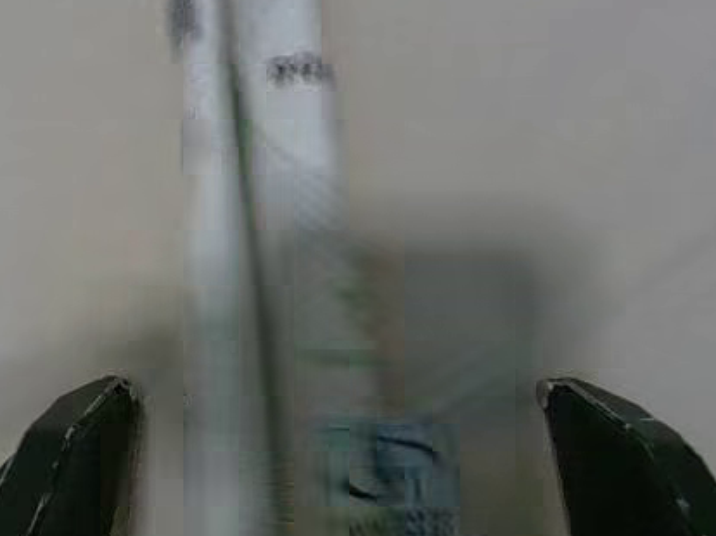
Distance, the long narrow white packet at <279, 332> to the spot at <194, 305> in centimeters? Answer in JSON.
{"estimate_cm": 1.3}
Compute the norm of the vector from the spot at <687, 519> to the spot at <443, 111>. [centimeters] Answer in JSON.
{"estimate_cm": 7.5}
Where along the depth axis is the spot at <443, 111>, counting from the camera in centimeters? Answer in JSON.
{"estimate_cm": 12.3}
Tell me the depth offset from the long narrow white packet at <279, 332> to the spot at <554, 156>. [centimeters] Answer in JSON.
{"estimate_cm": 2.8}
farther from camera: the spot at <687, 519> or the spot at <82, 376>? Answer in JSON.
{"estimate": "spot at <82, 376>"}
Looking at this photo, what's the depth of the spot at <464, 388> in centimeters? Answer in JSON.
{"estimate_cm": 11.3}
